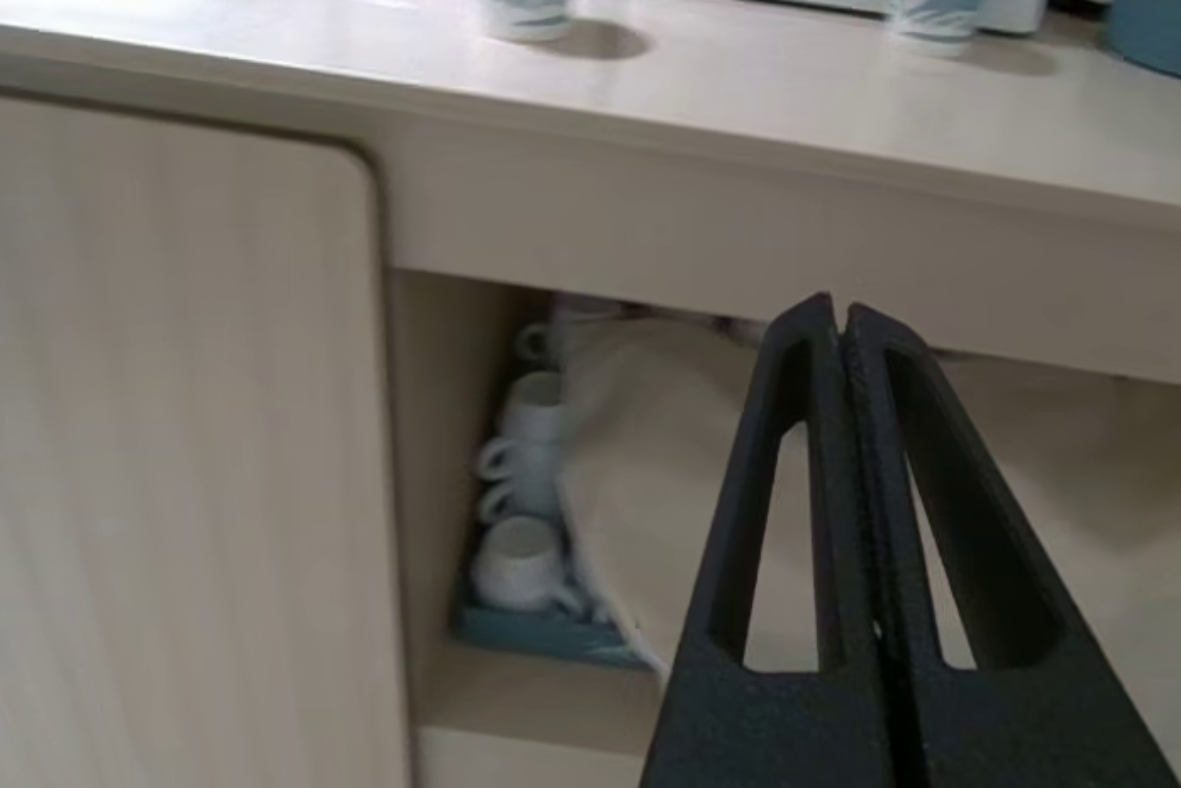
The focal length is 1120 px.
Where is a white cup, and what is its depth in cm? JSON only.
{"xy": [521, 577], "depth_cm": 85.7}
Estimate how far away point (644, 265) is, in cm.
58.4
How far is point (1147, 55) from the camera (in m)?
0.739
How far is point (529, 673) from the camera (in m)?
0.863
